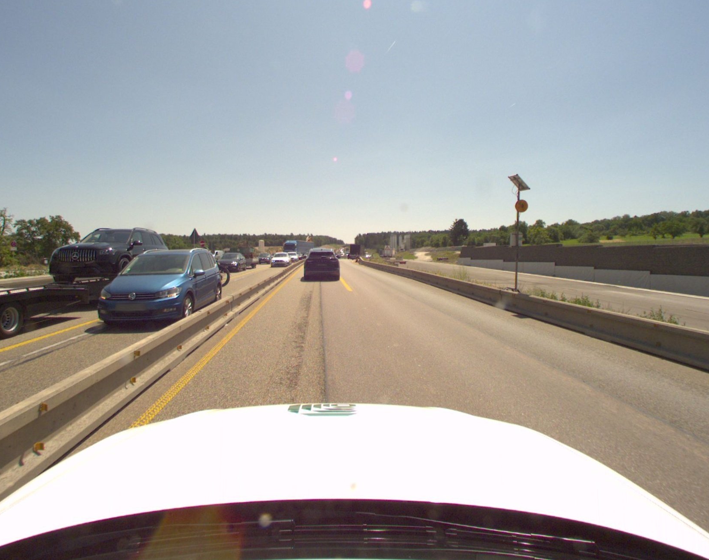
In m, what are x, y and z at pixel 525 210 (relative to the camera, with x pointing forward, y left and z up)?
(12.01, -4.69, 1.94)

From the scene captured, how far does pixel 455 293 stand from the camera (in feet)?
51.4

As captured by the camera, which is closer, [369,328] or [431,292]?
[369,328]

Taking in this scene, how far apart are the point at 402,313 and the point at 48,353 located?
7166mm

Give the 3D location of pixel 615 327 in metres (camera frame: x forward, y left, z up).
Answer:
(7.81, -4.47, -0.79)

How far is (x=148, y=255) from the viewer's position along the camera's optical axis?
32.9 feet

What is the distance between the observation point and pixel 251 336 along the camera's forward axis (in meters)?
7.40

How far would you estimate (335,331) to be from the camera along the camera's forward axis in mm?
7823

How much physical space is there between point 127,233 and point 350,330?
9455mm

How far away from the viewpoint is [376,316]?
9708 mm

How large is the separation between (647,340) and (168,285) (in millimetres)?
8788

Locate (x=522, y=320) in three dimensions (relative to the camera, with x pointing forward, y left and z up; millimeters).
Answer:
(9888, -3712, -849)

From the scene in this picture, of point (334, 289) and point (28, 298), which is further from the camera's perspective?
point (334, 289)

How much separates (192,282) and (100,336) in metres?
2.25

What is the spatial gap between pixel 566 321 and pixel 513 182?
15.7 ft

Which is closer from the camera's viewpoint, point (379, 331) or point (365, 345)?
point (365, 345)

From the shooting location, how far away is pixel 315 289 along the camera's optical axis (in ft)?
52.7

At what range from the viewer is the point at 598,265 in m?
61.1

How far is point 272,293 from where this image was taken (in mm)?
14742

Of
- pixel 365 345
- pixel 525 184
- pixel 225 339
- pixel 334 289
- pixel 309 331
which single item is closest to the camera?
pixel 365 345

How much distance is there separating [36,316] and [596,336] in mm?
10851

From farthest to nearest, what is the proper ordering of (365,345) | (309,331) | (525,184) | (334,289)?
1. (334,289)
2. (525,184)
3. (309,331)
4. (365,345)

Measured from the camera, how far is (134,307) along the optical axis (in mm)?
8479
